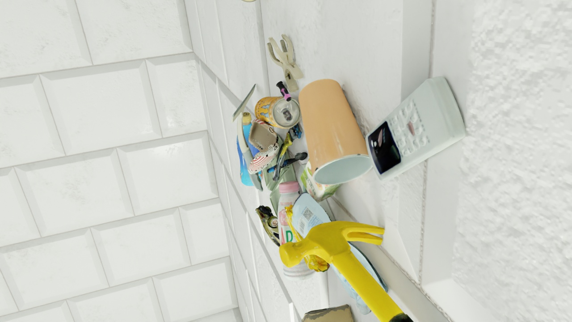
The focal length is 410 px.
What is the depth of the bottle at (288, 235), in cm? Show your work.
Opposite edges: (283, 182), (300, 280)
True size across the line of sight ≈ 20.3 cm
Size in the image = √((300 - 283)² + (280 - 182)²) = 99 px
Distance = focal length · true size / size in the image = 410 · 20.3 / 99 = 84.1 cm
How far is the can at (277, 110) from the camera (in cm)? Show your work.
Opposite edges: (254, 112), (300, 112)
True size across the line of sight ≈ 8.9 cm
Size in the image = 300 - 254 = 46 px
Distance = focal length · true size / size in the image = 410 · 8.9 / 46 = 79.3 cm
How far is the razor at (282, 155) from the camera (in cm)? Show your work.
Opposite edges: (299, 124), (273, 180)
True size across the line of sight ≈ 11.9 cm
Size in the image = √((299 - 273)² + (180 - 124)²) = 62 px
Distance = focal length · true size / size in the image = 410 · 11.9 / 62 = 78.7 cm
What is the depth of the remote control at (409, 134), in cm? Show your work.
Opposite edges: (368, 152), (457, 102)
True size across the line of sight ≈ 10.1 cm
Size in the image = √((457 - 368)² + (152 - 102)²) = 102 px
Distance = focal length · true size / size in the image = 410 · 10.1 / 102 = 40.6 cm
